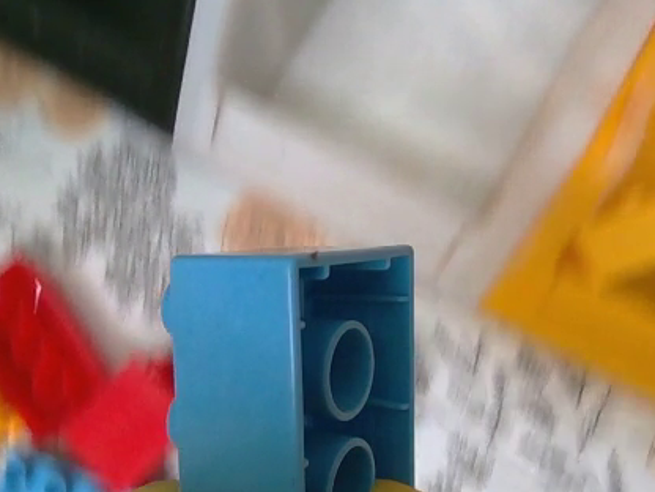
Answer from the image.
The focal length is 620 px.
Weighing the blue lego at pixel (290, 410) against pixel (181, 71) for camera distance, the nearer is the blue lego at pixel (290, 410).
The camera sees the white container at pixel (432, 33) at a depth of 0.262 m.
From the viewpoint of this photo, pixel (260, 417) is 0.068 m away.
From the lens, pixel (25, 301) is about 0.218 m away.
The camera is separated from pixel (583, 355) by 0.200 m.
